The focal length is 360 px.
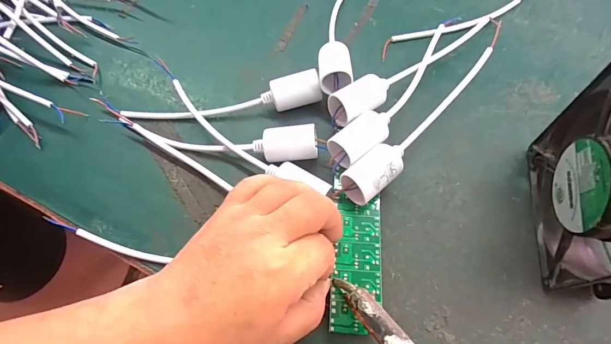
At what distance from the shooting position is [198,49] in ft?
1.228

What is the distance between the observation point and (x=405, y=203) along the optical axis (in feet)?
0.971

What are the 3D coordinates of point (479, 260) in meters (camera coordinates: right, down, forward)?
(0.132, 0.067, 0.274)

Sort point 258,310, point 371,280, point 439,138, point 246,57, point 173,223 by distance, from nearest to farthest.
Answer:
point 258,310 < point 371,280 < point 173,223 < point 439,138 < point 246,57

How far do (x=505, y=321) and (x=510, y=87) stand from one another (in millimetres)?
210

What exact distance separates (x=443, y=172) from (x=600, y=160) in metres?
0.108

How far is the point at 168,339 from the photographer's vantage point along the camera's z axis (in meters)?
0.187

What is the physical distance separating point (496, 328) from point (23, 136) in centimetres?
42.4

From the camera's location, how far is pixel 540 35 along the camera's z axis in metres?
0.367

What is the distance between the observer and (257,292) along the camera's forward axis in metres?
0.187

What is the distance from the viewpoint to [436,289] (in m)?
0.267

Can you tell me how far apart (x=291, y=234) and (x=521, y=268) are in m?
0.185

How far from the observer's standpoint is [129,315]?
194 millimetres

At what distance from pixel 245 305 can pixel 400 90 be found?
8.51 inches

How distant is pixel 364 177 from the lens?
10.25 inches

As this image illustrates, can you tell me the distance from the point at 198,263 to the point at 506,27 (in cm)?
37.0

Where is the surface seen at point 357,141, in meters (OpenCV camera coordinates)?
(0.040, -0.024, 0.280)

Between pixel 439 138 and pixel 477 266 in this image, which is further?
pixel 439 138

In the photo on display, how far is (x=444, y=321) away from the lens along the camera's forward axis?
0.257m

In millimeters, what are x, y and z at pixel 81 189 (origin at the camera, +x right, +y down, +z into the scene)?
(-192, 15, 309)

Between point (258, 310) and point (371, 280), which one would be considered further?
point (371, 280)

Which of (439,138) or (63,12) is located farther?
(63,12)

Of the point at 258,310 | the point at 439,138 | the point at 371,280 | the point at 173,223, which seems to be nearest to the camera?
the point at 258,310
